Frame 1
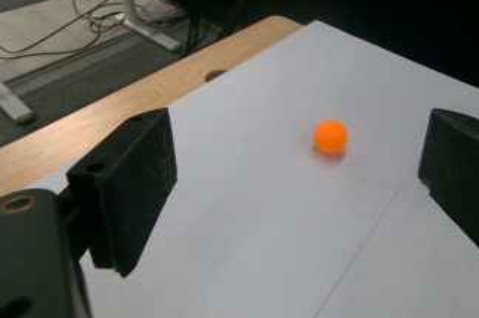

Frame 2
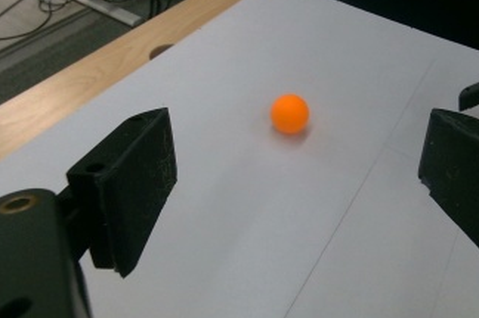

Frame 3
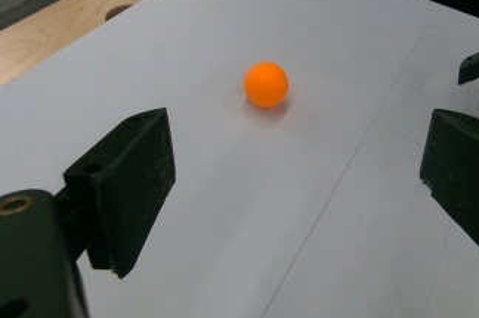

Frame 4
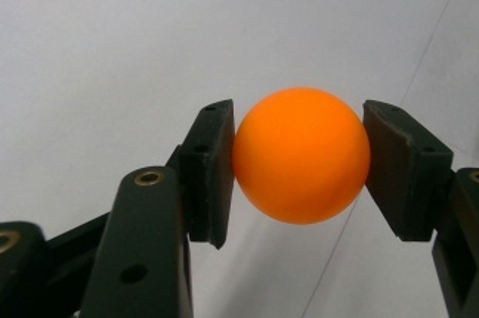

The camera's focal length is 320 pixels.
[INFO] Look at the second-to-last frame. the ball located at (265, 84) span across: 1.5 in
